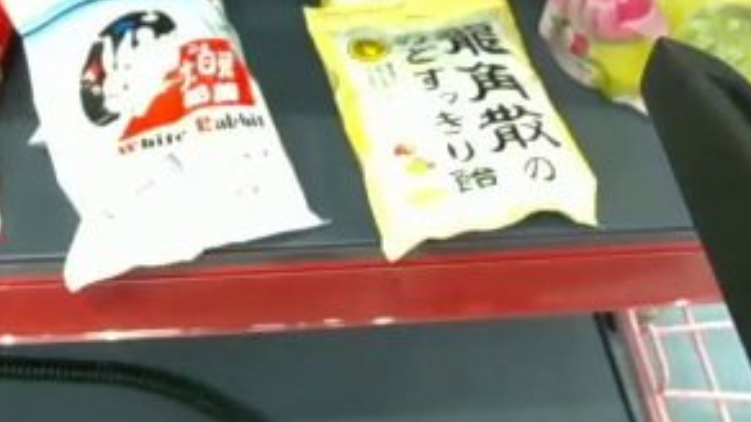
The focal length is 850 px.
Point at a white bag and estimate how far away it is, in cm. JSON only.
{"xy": [168, 153], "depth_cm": 38.1}
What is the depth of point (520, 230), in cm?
39.3
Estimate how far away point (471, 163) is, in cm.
40.3
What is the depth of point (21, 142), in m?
0.425
